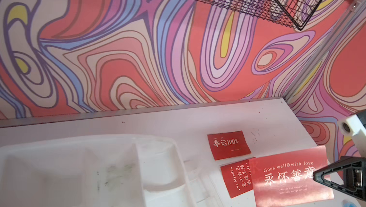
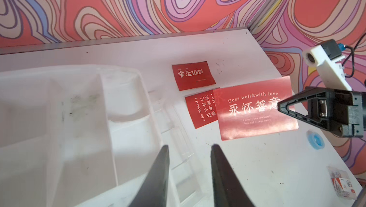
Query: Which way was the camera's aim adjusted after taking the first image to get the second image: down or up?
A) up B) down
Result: B
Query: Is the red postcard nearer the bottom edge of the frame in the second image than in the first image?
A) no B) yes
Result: A
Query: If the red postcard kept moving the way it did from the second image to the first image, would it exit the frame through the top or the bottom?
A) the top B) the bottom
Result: B
